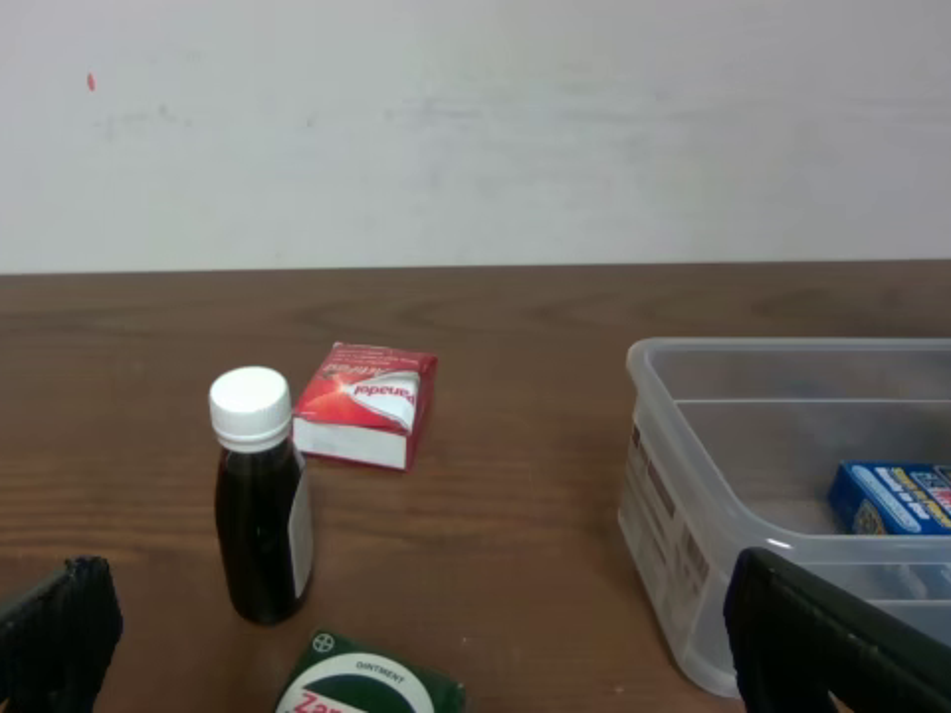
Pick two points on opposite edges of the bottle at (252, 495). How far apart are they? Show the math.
Real size ≈ 3.9 cm
Edges: (216, 499), (308, 490)
Size in the image = sqrt((308 - 216)^2 + (499 - 490)^2) = 92 px
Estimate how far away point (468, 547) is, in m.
0.325
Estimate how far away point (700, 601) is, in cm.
23.5
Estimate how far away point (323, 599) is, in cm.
29.6
